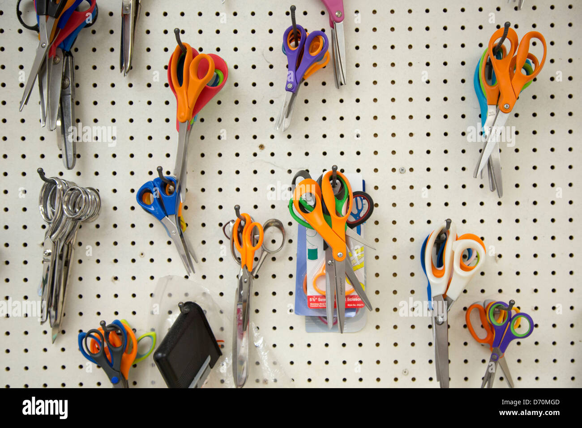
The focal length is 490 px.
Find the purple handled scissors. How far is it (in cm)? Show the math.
Pixel: (300, 65)
Endpoints: (281, 128), (312, 31)
Span in pixels = √((312 − 281)² + (128 − 31)²) = 102 px
Physical span ≈ 14.4 cm
Distance = focal length × physical span ÷ span in pixels = 490 × 14.4 ÷ 102 = 69.2 cm
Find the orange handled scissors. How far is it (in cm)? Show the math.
Pixel: (186, 98)
Endpoints: (178, 31), (181, 199)
Span in pixels = √((181 − 178)² + (199 − 31)²) = 168 px
Physical span ≈ 23.8 cm
Distance = focal length × physical span ÷ span in pixels = 490 × 23.8 ÷ 168 = 69.4 cm
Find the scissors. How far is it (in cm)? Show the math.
Pixel: (246, 250)
Endpoints: (238, 387), (252, 219)
Span in pixels = √((252 − 238)² + (387 − 219)²) = 169 px
Physical span ≈ 24.3 cm
Distance = focal length × physical span ÷ span in pixels = 490 × 24.3 ÷ 169 = 70.5 cm
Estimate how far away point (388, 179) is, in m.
0.744
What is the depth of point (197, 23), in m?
0.741
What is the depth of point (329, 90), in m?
0.742
